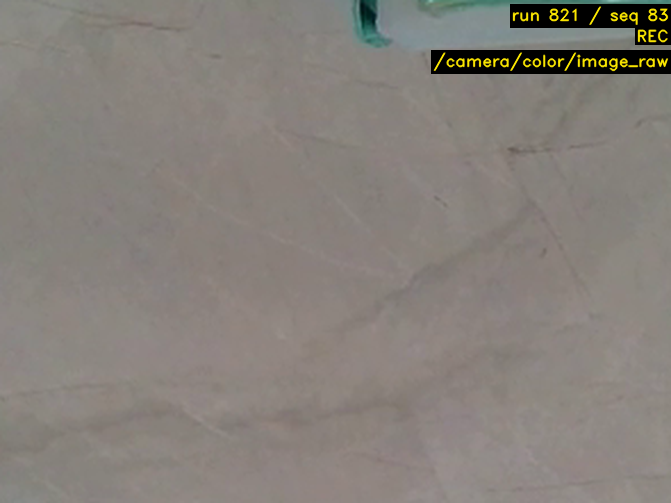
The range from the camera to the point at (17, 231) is 23 cm.
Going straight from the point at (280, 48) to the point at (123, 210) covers 6 cm.
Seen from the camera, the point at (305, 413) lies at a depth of 26 cm.
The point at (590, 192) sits 24 cm from the camera.
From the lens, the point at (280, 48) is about 22 cm away.
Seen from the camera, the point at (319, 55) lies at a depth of 22 cm.
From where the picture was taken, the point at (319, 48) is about 22 cm away.
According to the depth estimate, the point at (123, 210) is 23 cm from the camera.
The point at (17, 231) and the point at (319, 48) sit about 9 cm from each other.
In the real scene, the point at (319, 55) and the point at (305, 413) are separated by 10 cm, point to point.
